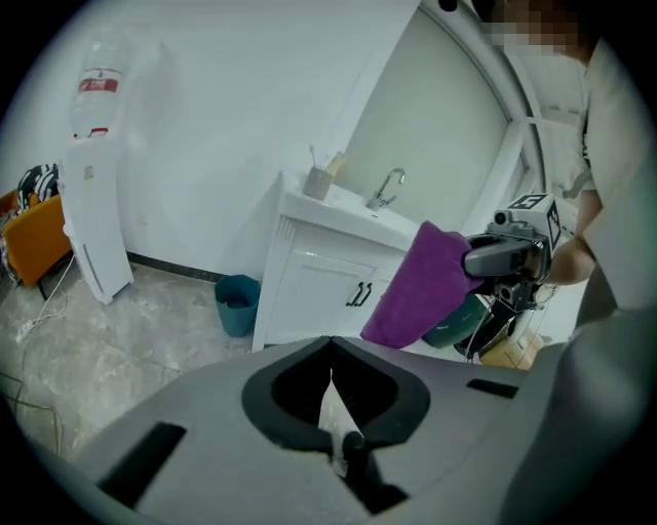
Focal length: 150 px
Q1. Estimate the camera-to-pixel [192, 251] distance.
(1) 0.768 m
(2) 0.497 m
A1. (1)

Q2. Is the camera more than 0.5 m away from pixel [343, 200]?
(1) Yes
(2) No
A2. (1)

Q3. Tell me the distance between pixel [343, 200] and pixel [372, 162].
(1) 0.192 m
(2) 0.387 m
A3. (2)

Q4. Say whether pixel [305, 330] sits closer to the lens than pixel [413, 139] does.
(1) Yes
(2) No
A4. (1)

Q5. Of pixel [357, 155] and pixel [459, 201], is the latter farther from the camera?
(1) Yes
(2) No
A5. (1)

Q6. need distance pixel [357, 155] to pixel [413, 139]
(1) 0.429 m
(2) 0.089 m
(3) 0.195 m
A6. (1)

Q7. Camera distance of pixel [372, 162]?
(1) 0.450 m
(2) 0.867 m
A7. (2)

